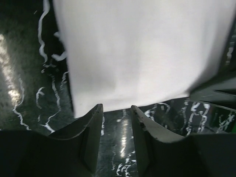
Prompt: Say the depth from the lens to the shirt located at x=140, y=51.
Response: It's roughly 17.0cm from the lens.

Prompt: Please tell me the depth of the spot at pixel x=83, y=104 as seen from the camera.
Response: The camera is 19.2cm from the spot at pixel x=83, y=104.

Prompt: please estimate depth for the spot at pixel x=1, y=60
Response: Roughly 13.7cm.

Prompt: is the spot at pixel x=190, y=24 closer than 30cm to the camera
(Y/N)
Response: Y

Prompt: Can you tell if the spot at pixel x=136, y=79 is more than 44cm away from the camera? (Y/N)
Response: N

